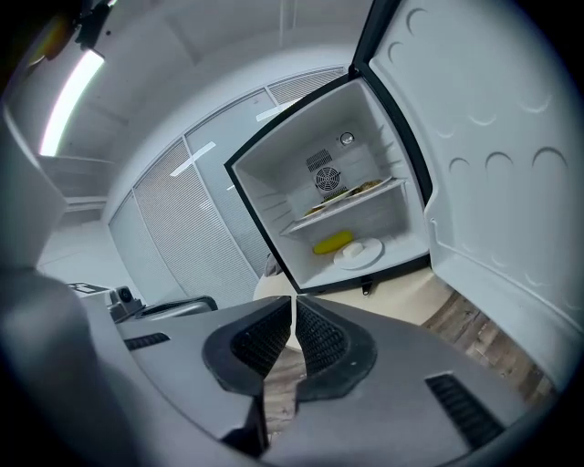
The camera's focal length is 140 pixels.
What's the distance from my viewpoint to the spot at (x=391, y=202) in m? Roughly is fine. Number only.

0.4

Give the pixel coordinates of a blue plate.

no blue plate in view

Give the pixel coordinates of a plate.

(x=359, y=251)

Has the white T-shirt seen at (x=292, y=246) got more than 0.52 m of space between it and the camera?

no white T-shirt in view

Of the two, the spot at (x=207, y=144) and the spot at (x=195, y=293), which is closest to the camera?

spot at (x=207, y=144)

